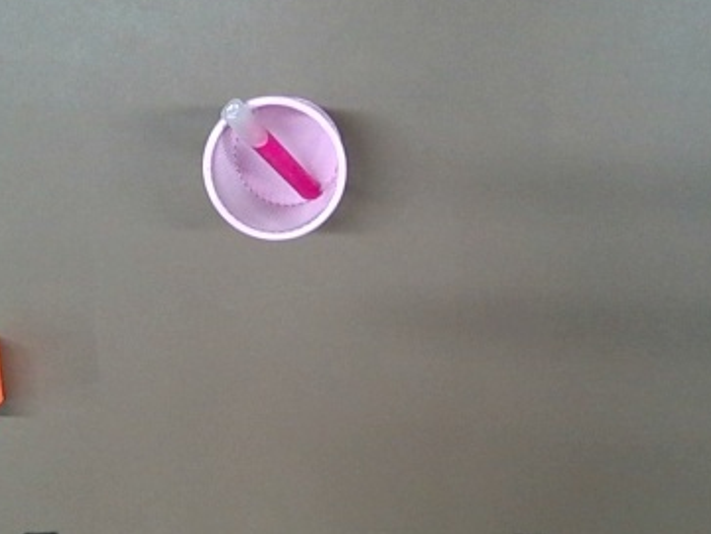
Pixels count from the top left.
* **the pink cup @ (x=270, y=178) depth value:** 57 cm
* **sensor-to-point at (x=615, y=4) distance:** 55 cm
* **point-to-point distance the point at (x=24, y=245)–the pink cup @ (x=270, y=178):** 20 cm
* **3D dist the point at (x=450, y=343) to the point at (x=119, y=241):** 27 cm
* **distance the point at (x=467, y=479) to the point at (x=615, y=4):** 38 cm
* **distance camera to the point at (x=436, y=178):** 58 cm
